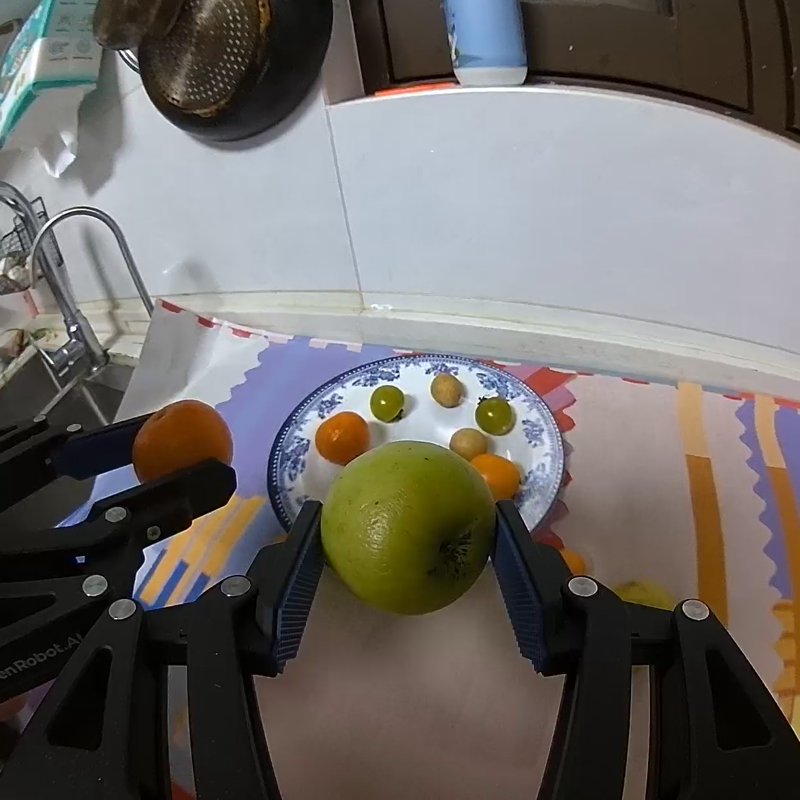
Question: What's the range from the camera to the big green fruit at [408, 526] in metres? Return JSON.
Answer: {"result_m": 0.088}

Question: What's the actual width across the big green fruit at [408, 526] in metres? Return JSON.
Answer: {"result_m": 0.045}

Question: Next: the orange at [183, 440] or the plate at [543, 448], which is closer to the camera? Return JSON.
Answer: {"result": "orange"}

